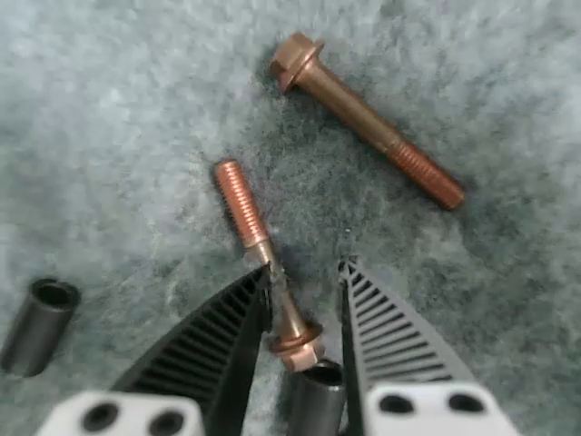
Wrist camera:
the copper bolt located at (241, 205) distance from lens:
142 millimetres.
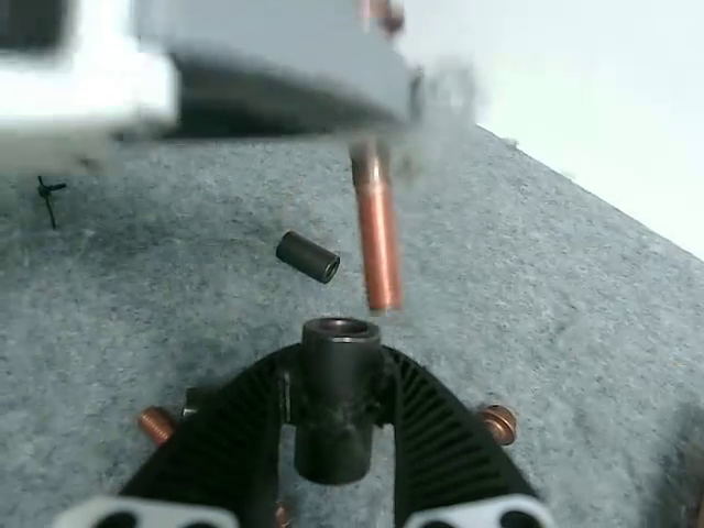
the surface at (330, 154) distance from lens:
389 millimetres.
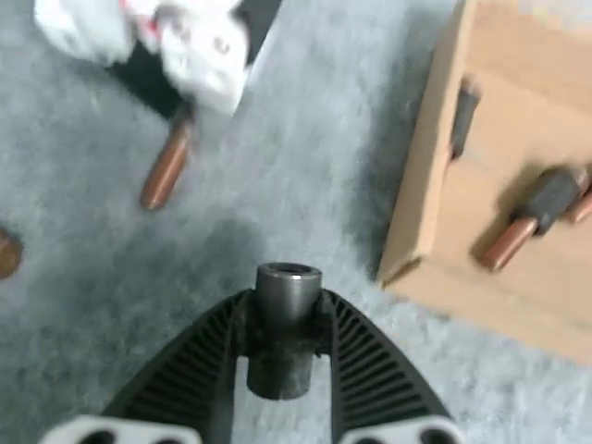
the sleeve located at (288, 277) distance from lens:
113 millimetres.
